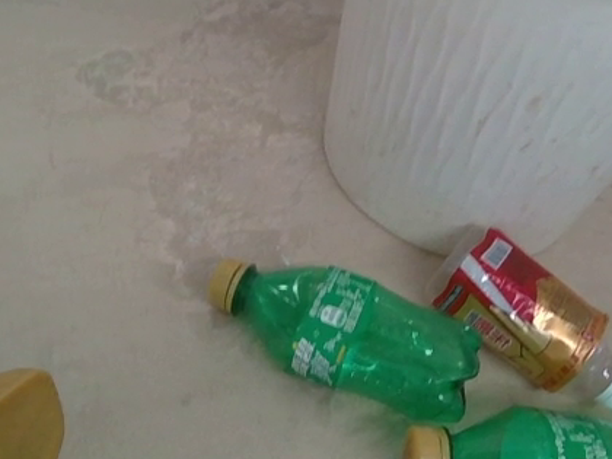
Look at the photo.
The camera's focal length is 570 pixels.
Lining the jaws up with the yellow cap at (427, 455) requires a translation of 44 mm to the right and 164 mm down.
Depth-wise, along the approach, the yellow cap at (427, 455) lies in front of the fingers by 117 mm.
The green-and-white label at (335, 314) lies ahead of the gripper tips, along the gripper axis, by 186 mm.
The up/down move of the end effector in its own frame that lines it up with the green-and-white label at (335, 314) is 134 mm down.
